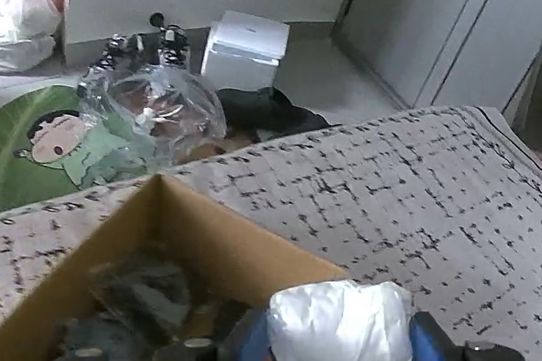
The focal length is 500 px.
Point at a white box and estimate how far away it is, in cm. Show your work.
Position in the image: (244, 48)
Endpoints: (205, 46), (279, 62)
Span in the image = √((279 − 205)² + (62 − 46)²) = 76 px
Actual span ≈ 19.5 cm
Depth = focal length × actual span ÷ span in the image = 500 × 19.5 ÷ 76 = 128.3 cm
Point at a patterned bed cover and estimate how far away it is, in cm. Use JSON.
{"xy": [434, 199], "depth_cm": 51.7}
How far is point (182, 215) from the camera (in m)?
0.331
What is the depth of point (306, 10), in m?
1.521
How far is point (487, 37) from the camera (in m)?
1.201
